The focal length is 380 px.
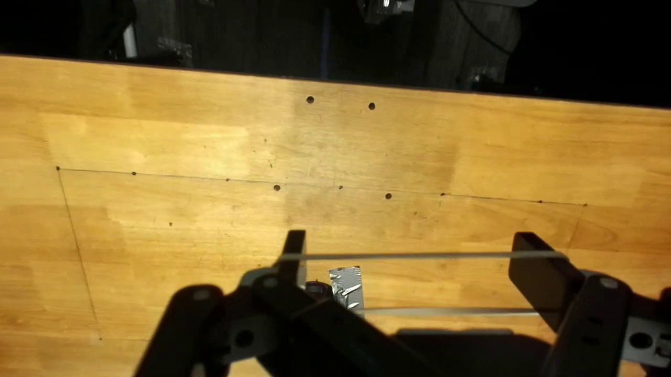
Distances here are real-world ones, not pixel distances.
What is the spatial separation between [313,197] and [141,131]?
0.816ft

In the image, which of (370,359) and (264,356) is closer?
(370,359)

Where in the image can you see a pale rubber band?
(408, 256)

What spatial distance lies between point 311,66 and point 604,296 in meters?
1.36

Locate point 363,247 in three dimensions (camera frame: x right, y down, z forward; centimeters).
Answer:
(4.1, 8.7, 59.1)

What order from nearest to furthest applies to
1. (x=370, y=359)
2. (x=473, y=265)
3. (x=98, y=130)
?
1. (x=370, y=359)
2. (x=98, y=130)
3. (x=473, y=265)

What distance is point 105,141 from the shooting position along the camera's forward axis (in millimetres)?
521

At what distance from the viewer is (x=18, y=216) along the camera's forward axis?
1.857 ft

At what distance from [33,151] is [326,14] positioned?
1.03 meters

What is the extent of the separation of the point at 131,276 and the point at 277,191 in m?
0.28

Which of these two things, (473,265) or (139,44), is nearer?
(473,265)

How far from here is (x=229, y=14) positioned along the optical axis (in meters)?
1.30

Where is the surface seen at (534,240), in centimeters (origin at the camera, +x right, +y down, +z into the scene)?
(7.5, 1.9, 14.5)

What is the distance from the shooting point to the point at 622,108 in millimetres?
508

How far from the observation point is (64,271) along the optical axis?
60.6 centimetres

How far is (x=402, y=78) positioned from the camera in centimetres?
138.9

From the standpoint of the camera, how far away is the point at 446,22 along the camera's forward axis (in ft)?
4.35

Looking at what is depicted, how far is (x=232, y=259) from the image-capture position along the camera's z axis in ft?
1.96
